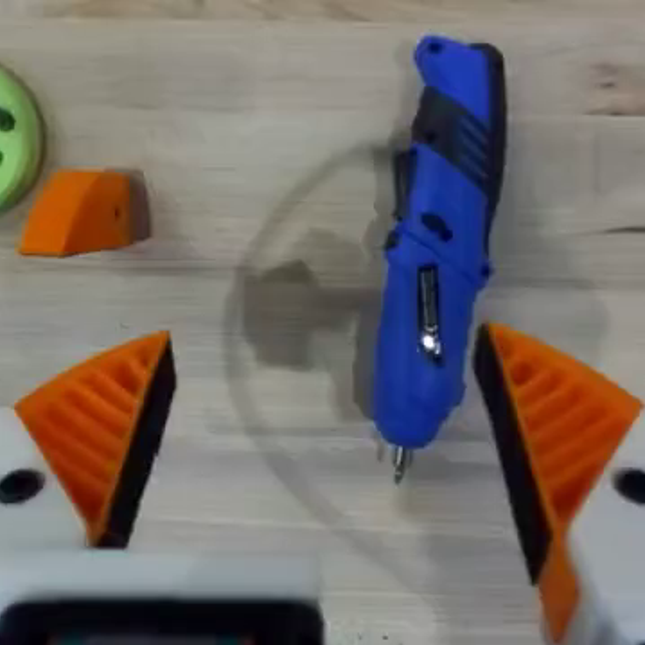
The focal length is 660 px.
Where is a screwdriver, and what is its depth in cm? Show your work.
Location: (435, 261)
Endpoints: (413, 450), (464, 43)
Apparent size = √((464 − 413)² + (450 − 43)²) = 410 px
Real size ≈ 20.1 cm
Depth = focal length × real size ÷ apparent size = 660 × 20.1 ÷ 410 = 32.4 cm
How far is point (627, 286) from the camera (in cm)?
35.6
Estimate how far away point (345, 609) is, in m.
0.395
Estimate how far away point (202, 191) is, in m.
0.361
